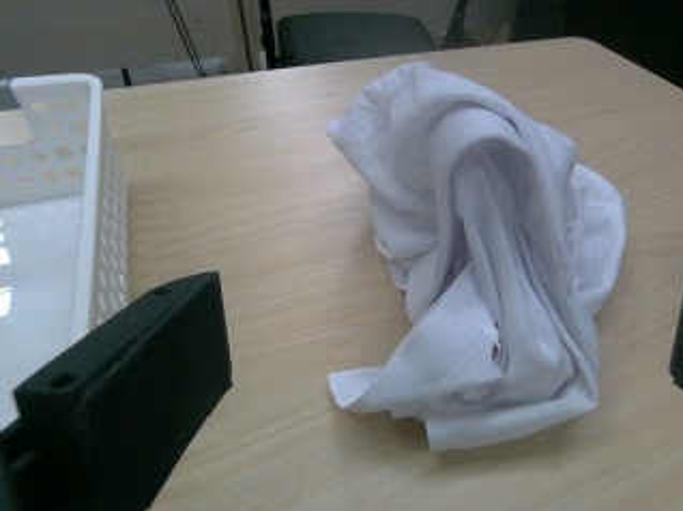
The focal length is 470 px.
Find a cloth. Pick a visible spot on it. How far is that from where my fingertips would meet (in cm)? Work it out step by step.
Where the fingertips would meet: pixel (443, 288), depth: about 11.4 cm
Cloth: pixel (492, 258), depth: about 19.3 cm
Ahead = object depth - fingertip depth = 19.3 - 11.4 = 7.9 cm
Right of the fingertips: about 2.7 cm
Down from the fingertips: about -0.7 cm
Straight-line distance = sqrt(ahead^2 + right^2 + down^2) = sqrt(7.9^2 + 2.7^2 + (-0.7)^2) = 8.4 cm
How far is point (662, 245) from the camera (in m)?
0.31
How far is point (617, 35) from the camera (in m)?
1.26
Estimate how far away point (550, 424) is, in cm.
19.6
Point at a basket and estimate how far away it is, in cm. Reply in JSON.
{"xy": [31, 215], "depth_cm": 29.5}
